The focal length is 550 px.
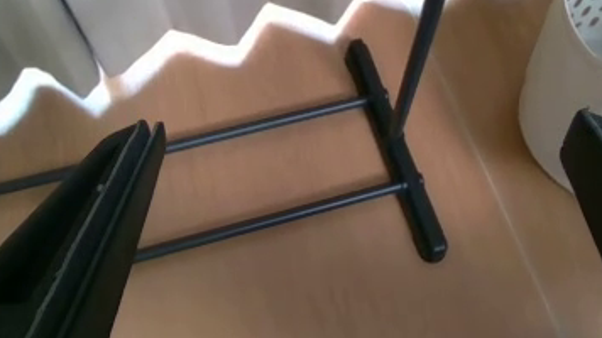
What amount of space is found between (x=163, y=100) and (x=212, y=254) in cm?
29.4

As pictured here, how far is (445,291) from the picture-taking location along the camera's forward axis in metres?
0.808

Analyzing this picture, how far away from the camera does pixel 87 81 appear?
927 millimetres

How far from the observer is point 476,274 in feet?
2.687

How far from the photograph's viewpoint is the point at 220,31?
0.943 metres

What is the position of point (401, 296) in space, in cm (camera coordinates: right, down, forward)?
(14.8, 18.5, 80.6)

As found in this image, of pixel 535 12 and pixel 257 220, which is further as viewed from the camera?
pixel 535 12

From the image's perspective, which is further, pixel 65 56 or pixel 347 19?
pixel 347 19

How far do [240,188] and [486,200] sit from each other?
1.275 feet

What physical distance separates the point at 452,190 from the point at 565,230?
0.183 meters

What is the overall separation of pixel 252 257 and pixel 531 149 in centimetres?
47.7

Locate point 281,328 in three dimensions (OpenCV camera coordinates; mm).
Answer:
(-26, 225, 789)

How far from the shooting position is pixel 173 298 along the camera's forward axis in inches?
31.90

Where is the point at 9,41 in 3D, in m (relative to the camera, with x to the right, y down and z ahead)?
(-0.452, -0.199, 0.876)

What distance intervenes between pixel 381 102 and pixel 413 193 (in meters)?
0.170

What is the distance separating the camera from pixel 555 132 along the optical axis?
2.574 ft

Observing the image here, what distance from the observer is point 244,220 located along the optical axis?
0.862 meters

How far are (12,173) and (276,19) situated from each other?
20.34 inches

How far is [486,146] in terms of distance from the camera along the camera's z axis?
916 millimetres

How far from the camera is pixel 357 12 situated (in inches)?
41.15

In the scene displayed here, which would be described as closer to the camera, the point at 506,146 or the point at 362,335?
the point at 362,335
